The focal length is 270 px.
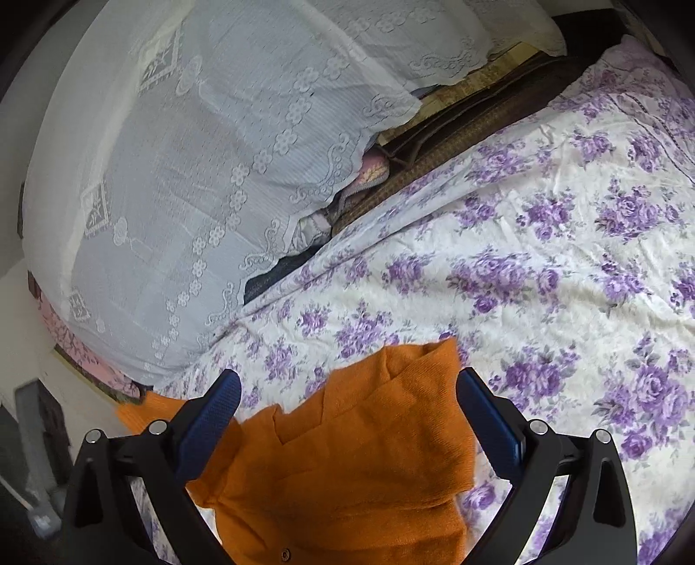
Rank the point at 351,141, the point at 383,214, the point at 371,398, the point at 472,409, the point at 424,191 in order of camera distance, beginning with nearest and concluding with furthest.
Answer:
the point at 472,409, the point at 371,398, the point at 424,191, the point at 383,214, the point at 351,141

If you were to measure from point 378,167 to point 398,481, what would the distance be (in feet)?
1.632

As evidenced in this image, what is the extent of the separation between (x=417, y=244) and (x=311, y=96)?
1.065 ft

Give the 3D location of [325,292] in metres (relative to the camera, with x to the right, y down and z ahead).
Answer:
(-0.033, -0.004, 0.366)

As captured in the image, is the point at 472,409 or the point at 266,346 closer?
the point at 472,409

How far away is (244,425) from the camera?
1.072 feet

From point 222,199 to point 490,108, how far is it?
1.860 ft

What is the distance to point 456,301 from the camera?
0.738 ft

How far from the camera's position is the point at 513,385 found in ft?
0.484

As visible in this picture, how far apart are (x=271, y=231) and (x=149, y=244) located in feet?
1.168

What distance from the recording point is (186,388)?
0.645 metres

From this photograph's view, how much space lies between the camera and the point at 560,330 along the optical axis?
0.138 m

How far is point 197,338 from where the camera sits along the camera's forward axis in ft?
2.391

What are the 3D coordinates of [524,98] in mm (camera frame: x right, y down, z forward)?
(322, -364, 310)

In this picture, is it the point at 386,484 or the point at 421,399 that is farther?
the point at 421,399

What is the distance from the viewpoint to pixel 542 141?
0.187 meters

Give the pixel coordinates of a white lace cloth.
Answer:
[216,151]

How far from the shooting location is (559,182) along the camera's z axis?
0.178 meters
